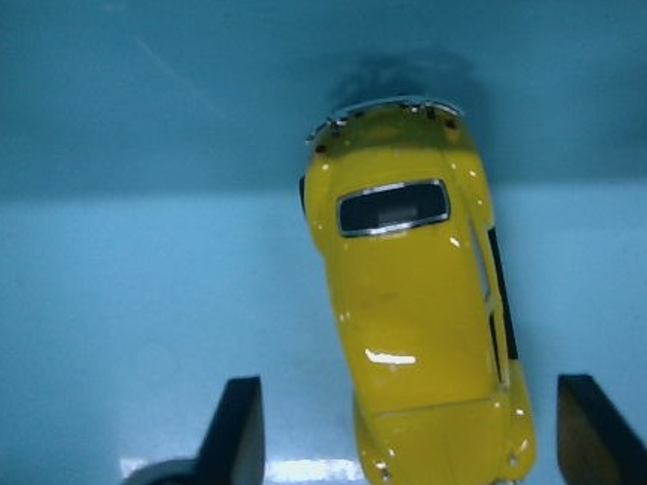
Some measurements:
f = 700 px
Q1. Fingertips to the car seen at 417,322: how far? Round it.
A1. ~2 cm

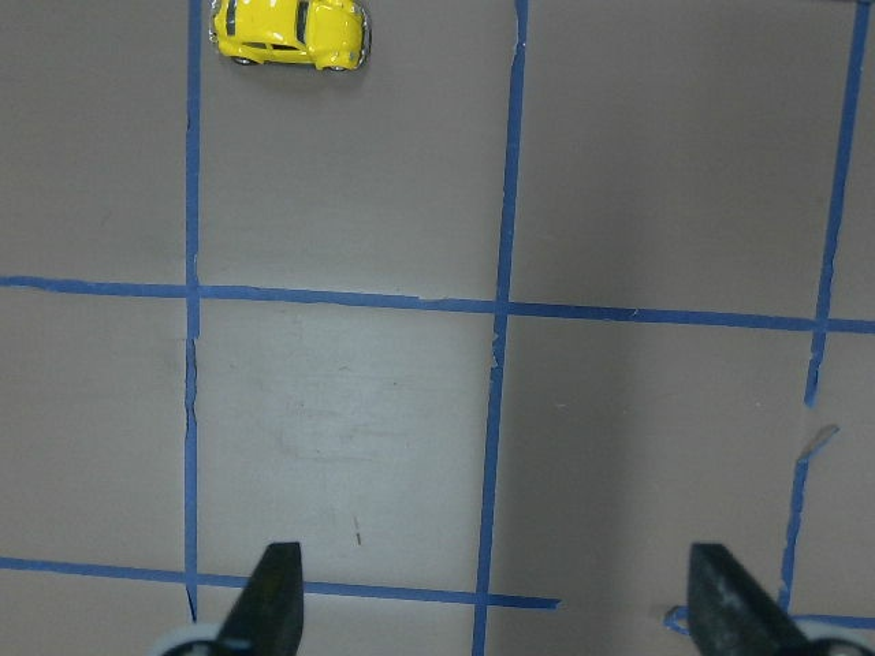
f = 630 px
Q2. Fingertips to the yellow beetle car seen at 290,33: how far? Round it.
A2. ~40 cm

